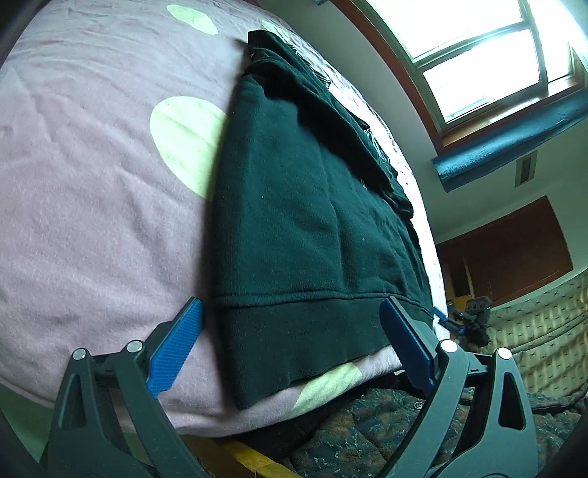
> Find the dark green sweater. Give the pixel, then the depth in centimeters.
[294, 221], 18 centimetres
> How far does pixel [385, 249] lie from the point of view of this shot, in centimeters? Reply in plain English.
About 29 centimetres.
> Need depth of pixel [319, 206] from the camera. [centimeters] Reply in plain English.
I'd say 22 centimetres.
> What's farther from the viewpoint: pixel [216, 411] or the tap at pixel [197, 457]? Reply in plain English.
I can't spot any tap.
